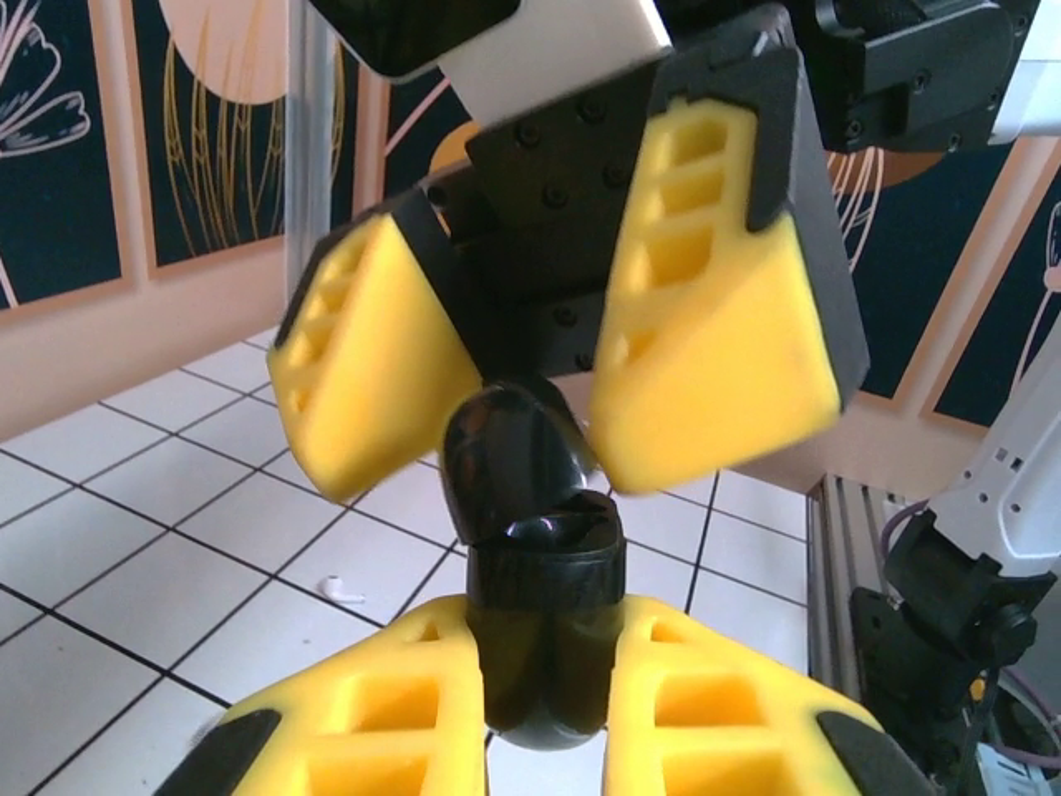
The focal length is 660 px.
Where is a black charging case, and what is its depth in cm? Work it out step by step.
Location: (539, 639)
Endpoints: (511, 385), (575, 744)
Size in pixels = sqrt((575 - 511)^2 + (744 - 385)^2) = 365 px
Real size: about 4.6 cm
Depth = focal length * real size / size in pixels = 660 * 4.6 / 365 = 8.3 cm
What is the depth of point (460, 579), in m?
0.53
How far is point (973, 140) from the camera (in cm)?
22.5
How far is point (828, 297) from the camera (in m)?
0.10
